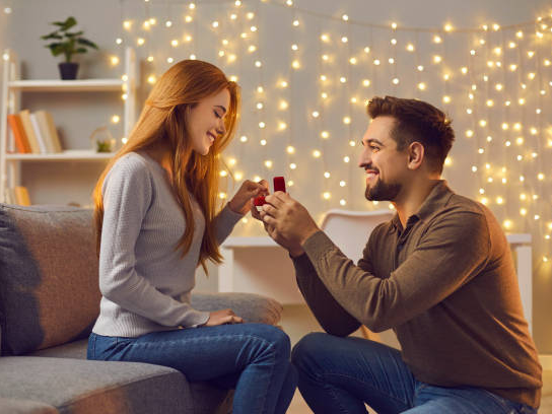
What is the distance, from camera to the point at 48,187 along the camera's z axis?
3.42m

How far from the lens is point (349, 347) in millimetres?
1547

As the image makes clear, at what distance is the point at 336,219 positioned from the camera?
2.69 m

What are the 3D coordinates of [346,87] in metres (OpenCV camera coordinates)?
(0.39, -0.65, 3.36)

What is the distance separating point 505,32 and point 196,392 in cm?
277

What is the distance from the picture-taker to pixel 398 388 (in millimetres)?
1462

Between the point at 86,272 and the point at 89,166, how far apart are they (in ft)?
5.70

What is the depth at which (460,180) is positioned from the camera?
3315mm

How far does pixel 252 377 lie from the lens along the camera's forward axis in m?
1.33

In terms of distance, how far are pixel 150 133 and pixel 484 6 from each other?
2.50 metres

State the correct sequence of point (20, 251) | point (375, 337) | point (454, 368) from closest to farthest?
point (454, 368) → point (20, 251) → point (375, 337)

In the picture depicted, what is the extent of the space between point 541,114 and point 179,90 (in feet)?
8.00

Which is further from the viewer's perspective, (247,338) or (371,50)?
(371,50)

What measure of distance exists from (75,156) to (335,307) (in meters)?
2.04

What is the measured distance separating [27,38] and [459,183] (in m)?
2.51

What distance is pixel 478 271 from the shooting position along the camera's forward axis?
1.31m

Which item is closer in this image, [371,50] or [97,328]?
[97,328]

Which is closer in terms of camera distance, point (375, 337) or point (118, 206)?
point (118, 206)

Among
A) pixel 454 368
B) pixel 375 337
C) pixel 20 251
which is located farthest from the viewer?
pixel 375 337

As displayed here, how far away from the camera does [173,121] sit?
1.55m

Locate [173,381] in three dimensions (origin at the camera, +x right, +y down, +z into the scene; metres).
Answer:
(-0.22, 0.38, 1.34)

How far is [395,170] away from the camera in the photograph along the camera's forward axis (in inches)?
58.9

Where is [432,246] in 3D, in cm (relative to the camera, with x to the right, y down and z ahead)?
(32, 8, 127)
